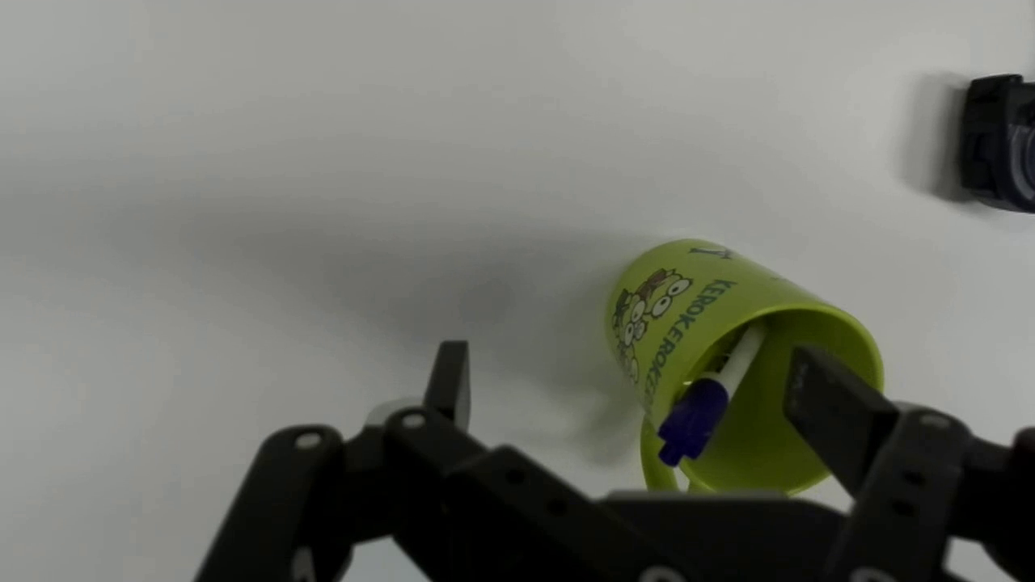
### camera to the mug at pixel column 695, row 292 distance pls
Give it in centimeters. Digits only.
23.8

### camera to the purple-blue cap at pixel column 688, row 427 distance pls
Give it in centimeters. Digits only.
19.9

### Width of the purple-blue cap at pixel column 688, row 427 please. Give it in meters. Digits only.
0.015

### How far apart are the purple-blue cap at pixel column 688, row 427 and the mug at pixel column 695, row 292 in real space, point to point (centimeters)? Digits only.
6.1

